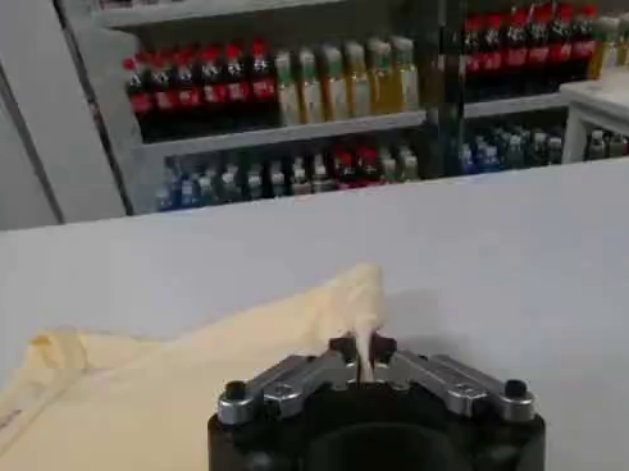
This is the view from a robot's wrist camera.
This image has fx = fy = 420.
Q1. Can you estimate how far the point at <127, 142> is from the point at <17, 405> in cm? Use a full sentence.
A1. The distance of the point at <17, 405> from the point at <127, 142> is about 109.5 centimetres.

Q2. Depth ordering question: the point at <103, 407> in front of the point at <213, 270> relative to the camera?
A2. yes

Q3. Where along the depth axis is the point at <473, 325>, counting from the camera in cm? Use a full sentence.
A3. Looking through the camera, the point at <473, 325> is about 31.1 centimetres away.

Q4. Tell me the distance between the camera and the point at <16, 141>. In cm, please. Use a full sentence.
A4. The distance from the camera to the point at <16, 141> is 186.7 centimetres.

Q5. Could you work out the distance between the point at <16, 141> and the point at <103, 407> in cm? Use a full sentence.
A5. The point at <103, 407> lies at a distance from the point at <16, 141> of about 201.6 centimetres.

